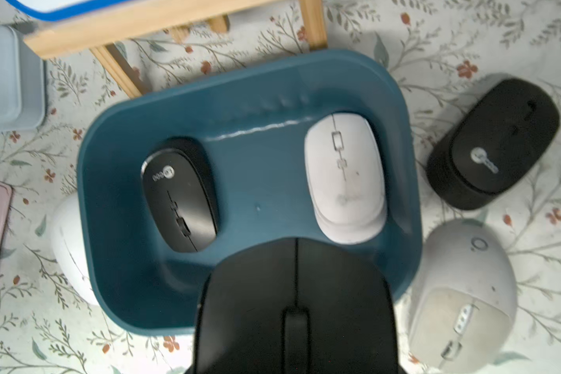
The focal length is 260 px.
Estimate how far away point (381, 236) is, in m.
0.224
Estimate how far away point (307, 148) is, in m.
0.214
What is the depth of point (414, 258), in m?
0.164
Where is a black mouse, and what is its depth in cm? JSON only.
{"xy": [177, 176], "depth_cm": 22.5}
